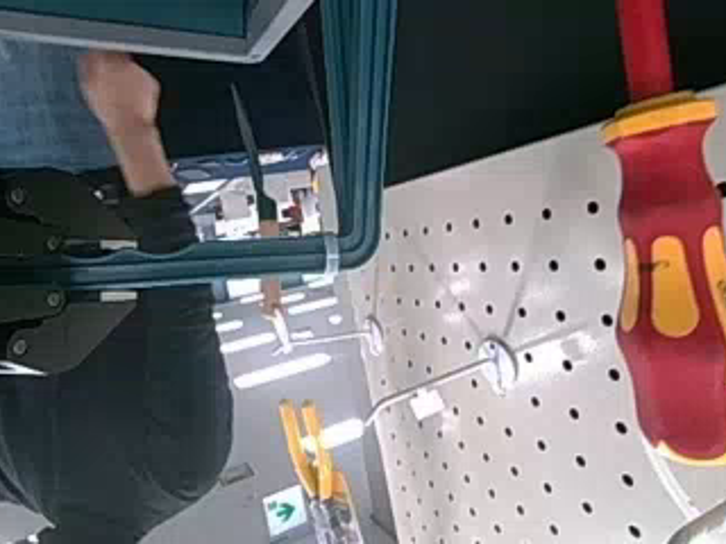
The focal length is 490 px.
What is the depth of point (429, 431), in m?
0.433
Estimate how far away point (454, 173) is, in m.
0.333
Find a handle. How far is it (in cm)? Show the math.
Pixel: (688, 327)
Endpoints: (641, 103), (717, 463)
Size in the image = √((717 - 641)² + (463 - 103)²) = 368 px
Physical size ≈ 9.6 cm
Depth = focal length · physical size / size in the image = 490 · 9.6 / 368 = 12.8 cm
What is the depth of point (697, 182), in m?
0.123
